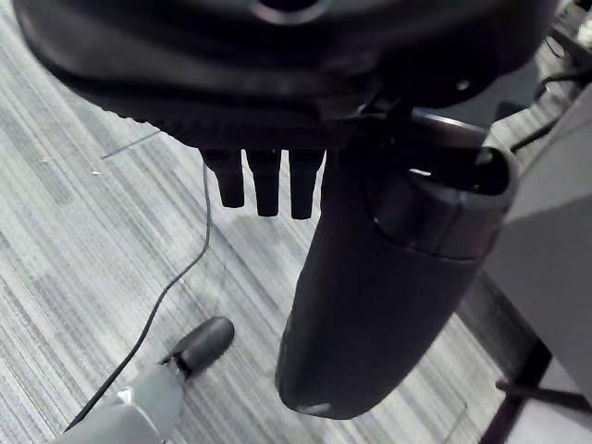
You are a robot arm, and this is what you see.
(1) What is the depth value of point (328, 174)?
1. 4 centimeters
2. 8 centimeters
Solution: 2.
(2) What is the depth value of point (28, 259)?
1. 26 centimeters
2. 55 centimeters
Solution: 2.
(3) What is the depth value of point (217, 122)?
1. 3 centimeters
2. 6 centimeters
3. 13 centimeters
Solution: 2.
